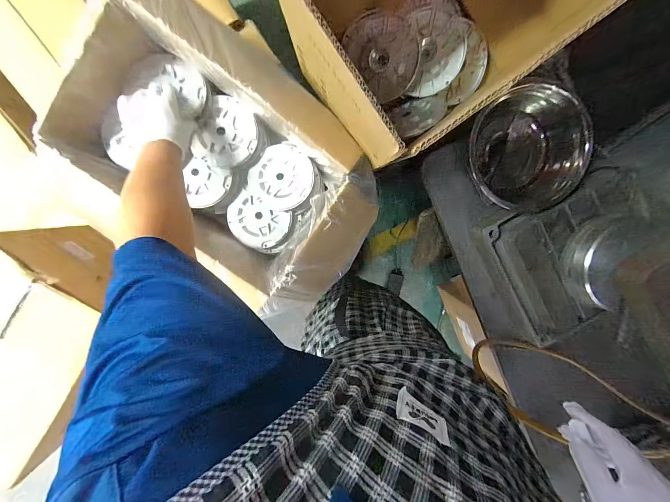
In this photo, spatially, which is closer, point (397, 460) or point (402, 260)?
point (397, 460)

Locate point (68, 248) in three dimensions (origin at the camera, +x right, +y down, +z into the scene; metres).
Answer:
(-0.519, -0.005, 0.550)

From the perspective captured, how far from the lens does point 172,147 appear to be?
42.1cm

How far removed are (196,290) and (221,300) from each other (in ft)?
0.080

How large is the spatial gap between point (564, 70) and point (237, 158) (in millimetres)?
660

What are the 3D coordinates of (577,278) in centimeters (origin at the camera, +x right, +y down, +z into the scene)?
(45.2, 5.2, 52.5)

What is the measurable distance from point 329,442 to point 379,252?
118.0cm

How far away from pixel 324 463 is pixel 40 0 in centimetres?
105.0

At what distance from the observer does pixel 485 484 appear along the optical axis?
192 millimetres

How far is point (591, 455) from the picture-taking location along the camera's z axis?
290mm

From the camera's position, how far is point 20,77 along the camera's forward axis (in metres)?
0.635

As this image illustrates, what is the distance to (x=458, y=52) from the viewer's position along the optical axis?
1.653ft

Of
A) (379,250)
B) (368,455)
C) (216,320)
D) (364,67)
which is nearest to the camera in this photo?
(368,455)

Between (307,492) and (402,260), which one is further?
(402,260)

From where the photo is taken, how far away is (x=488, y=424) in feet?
0.954

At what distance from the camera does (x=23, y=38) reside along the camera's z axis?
0.629 metres

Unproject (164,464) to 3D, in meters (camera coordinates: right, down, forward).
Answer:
(-0.087, 0.109, 0.144)

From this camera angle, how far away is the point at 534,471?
27.9 cm

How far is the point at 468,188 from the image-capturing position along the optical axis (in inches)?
22.29

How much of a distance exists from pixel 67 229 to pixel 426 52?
76.1 cm

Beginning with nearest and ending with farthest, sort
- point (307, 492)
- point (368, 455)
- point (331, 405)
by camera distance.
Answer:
point (307, 492) < point (368, 455) < point (331, 405)

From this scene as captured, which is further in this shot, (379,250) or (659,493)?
(379,250)

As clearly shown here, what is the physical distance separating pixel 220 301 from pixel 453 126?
291mm
